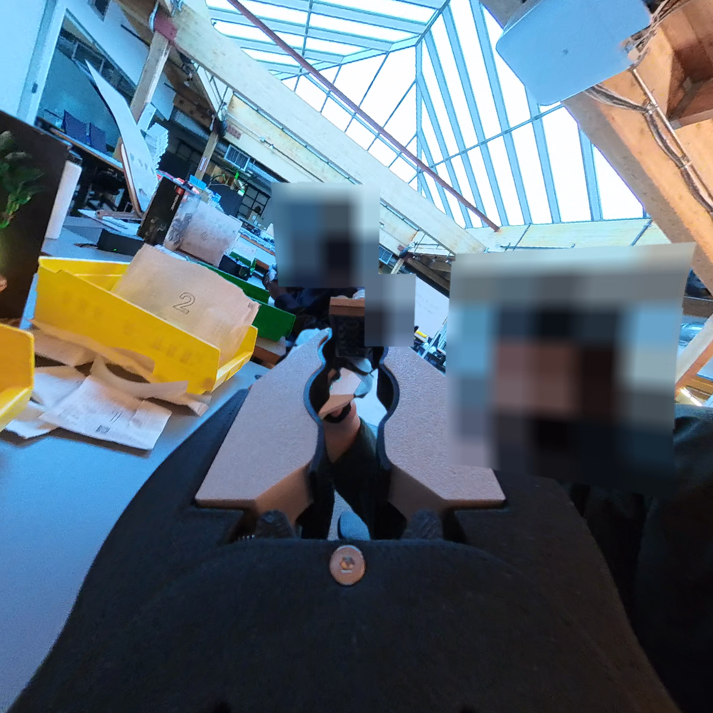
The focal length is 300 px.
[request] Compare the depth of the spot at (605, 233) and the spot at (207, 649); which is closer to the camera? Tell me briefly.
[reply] Looks like the spot at (207, 649).
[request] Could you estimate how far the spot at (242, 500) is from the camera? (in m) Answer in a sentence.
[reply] It's about 0.06 meters away.
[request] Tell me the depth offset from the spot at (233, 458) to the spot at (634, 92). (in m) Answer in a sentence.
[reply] The spot at (634, 92) is 2.02 meters farther back.
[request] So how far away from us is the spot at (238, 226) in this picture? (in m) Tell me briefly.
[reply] About 1.50 meters.
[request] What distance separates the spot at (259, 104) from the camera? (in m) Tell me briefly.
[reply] About 4.97 meters from the camera.
